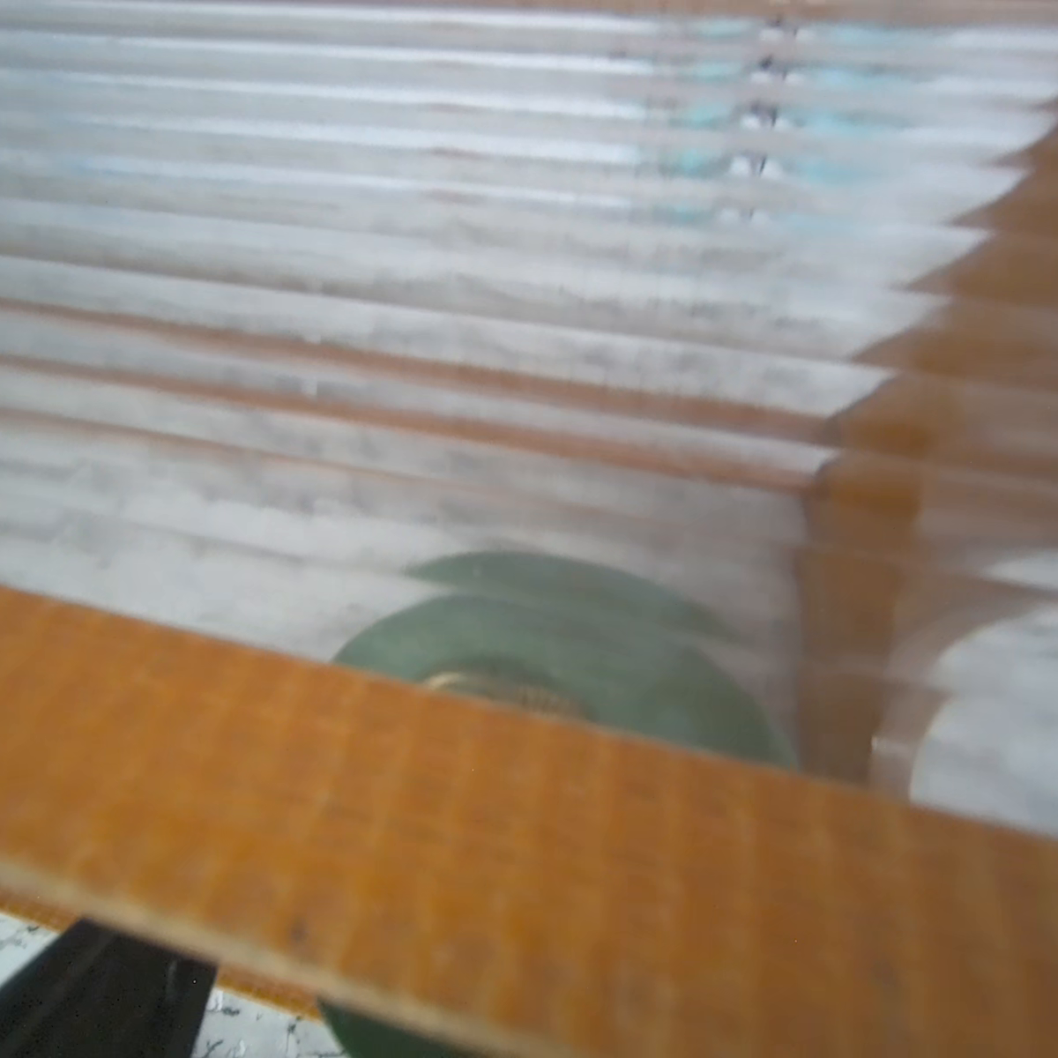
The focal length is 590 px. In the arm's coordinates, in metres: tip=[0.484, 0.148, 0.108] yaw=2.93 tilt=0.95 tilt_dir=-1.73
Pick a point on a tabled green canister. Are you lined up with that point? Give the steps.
Tabled green canister: at (560, 637)
Where the gripper would land, going straight down: (522, 867)
Offset right in the picture ≈ 0.012 m
Offset up in the picture ≈ 0.064 m
Picture right, in the arm's axes = (cos(yaw), sin(yaw)) = (cos(2.93), sin(2.93)) = (-0.978, 0.210)
Picture up, in the arm's axes = (-sin(yaw), cos(yaw)) = (-0.210, -0.978)
Move = offset right × picture right + offset up × picture up = 0.012 × (-0.978, 0.210) + 0.064 × (-0.210, -0.978) = (-0.025, -0.060) m
New position = tip + move = (0.484, 0.148) + (-0.025, -0.060) = (0.459, 0.088) m
Distance to move = √((-0.025)² + (-0.060)²) = 0.065 m
Lined up (within 0.02 m)? 0.065 ≥ 0.02, so no
